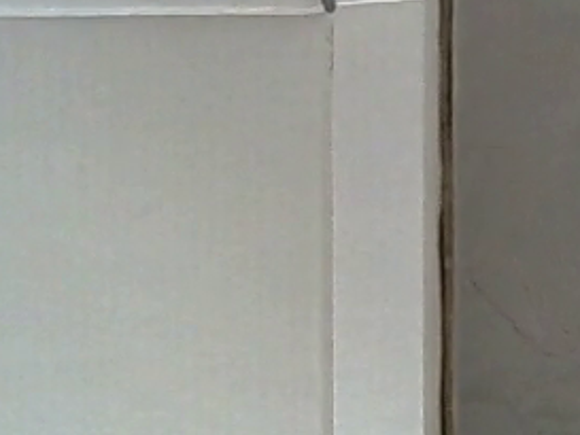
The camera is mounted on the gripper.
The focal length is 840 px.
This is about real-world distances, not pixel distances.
Going straight from the point at (557, 327) to the point at (162, 368) covers 10.8 cm.
Going straight from the point at (224, 264) to the point at (517, 132) covers 8.7 cm.
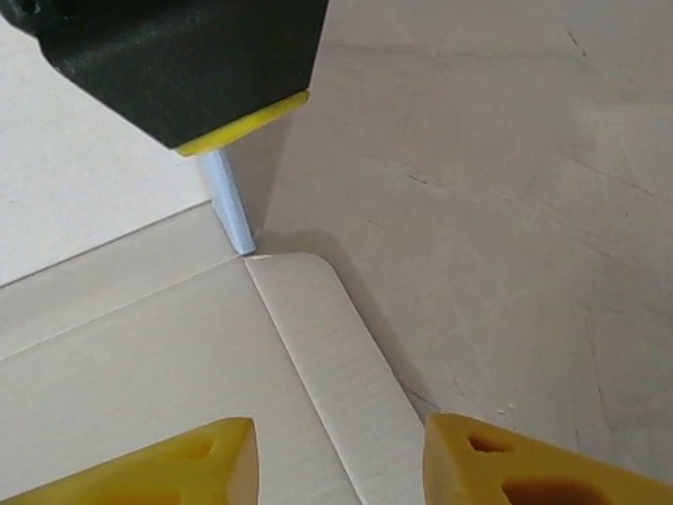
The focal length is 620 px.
Going straight from the point at (307, 151) to the point at (637, 477) covers 20.4 cm.
Going straight from the point at (579, 189) to the point at (343, 85) covers 11.2 cm.
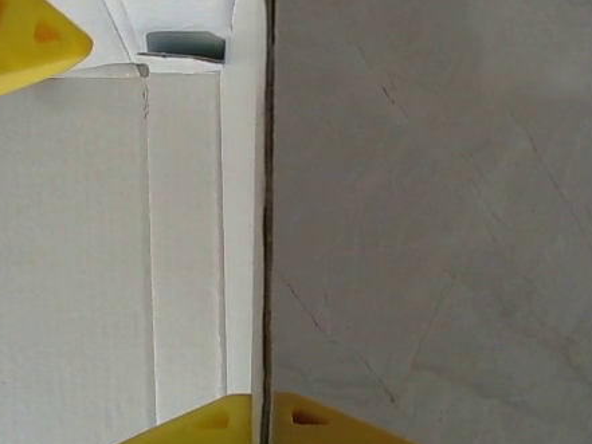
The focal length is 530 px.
Going straight from the point at (551, 396) to the point at (19, 38) covers 24.6 cm.
Going straight from the point at (454, 276) to the point at (20, 381) covers 18.2 cm.
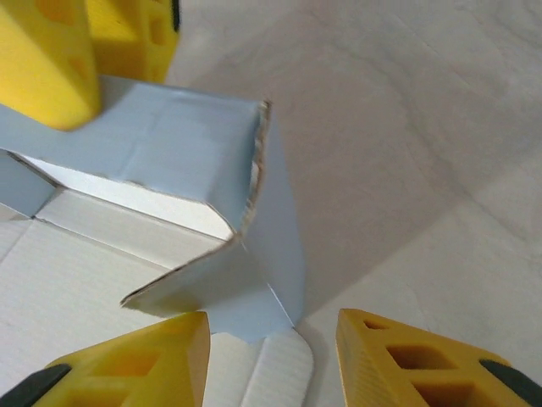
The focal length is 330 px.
Going straight from the point at (156, 160) to the point at (274, 371) covers 13.5 cm.
Going straight from the point at (383, 147) to the point at (228, 67) covers 15.2 cm.
